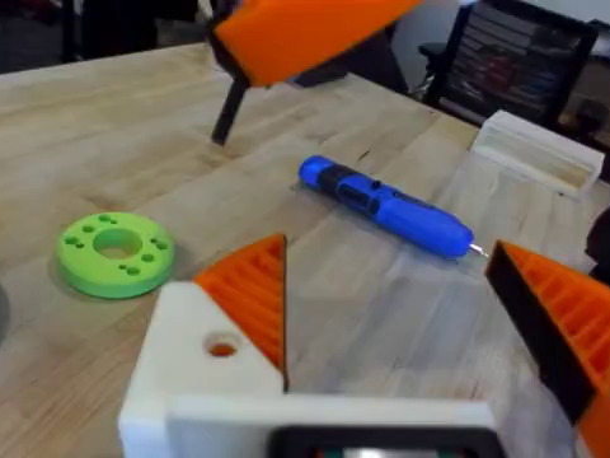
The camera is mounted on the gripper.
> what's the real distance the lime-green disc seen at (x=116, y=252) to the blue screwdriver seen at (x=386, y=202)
28.0 cm
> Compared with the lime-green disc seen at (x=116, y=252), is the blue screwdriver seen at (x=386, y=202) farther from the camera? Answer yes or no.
Yes
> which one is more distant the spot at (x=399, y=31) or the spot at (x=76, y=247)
The spot at (x=399, y=31)
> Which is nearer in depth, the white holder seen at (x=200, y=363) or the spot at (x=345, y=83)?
The white holder seen at (x=200, y=363)
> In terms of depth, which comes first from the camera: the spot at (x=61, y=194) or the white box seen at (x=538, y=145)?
The spot at (x=61, y=194)
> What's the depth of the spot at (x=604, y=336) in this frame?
12.2 cm
